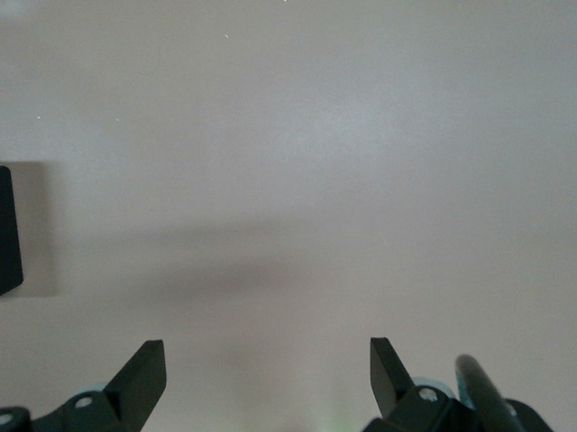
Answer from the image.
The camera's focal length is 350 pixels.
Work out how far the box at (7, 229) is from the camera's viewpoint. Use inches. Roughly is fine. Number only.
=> 24
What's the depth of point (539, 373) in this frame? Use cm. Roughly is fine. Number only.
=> 67
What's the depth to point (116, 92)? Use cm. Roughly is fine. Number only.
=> 60
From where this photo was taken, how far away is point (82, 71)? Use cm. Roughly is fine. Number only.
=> 60
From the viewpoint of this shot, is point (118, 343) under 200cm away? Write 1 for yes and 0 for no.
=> 1
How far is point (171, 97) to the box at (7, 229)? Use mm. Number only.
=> 369
